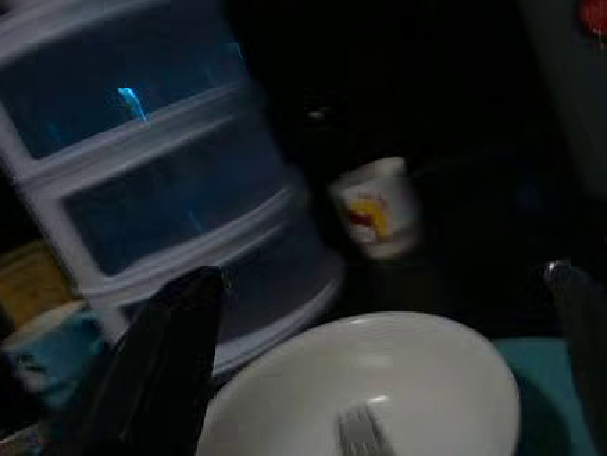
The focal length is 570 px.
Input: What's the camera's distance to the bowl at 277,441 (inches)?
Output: about 11.9 in
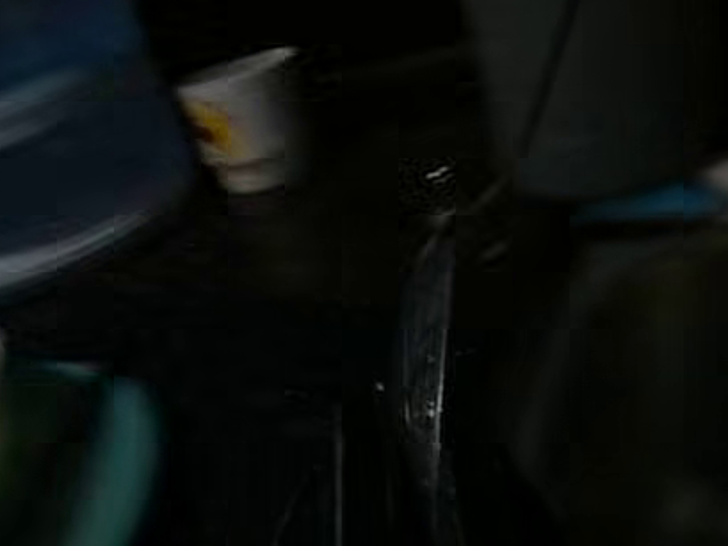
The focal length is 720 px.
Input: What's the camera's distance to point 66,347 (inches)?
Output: about 14.9 in
